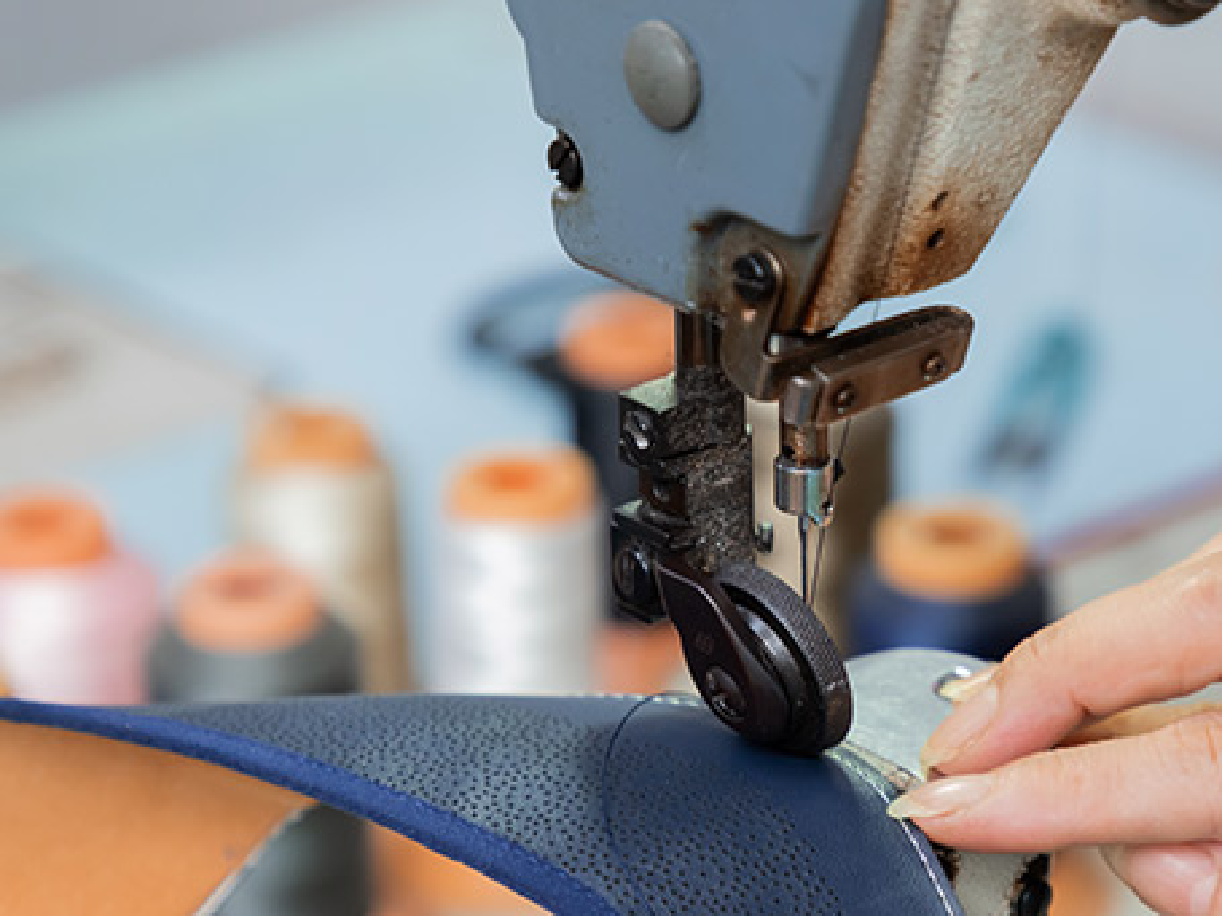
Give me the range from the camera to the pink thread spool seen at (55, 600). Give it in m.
1.002 m, roughly.
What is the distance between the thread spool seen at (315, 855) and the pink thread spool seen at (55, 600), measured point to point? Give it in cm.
About 12.4 cm apart.
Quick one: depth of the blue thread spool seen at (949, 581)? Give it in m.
Around 0.964 m.
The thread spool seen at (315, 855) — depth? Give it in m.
Depth: 0.945 m.
